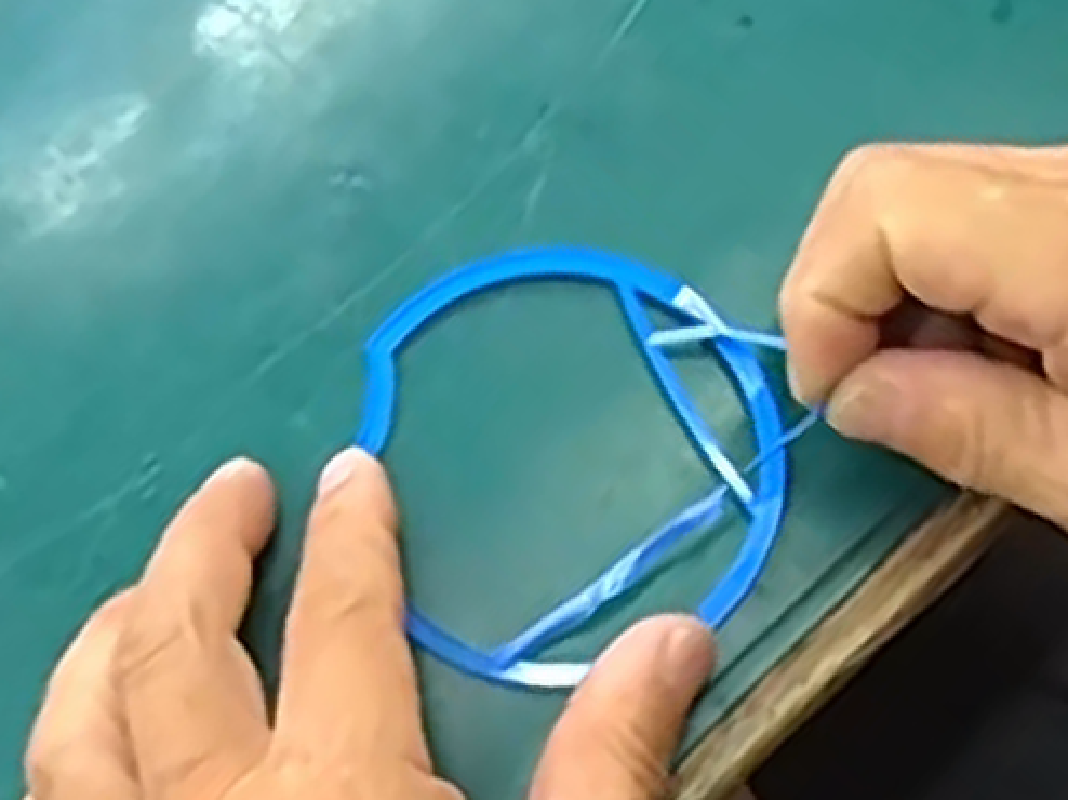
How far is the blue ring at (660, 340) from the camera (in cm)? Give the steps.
Opposite edges: (355, 431), (807, 431)
Physical size: about 9.4 cm
Apparent size = 807 - 355 = 452 px
Focal length: about 1670 px
Distance from the camera = focal length * physical size / apparent size = 1670 * 9.4 / 452 = 34.7 cm
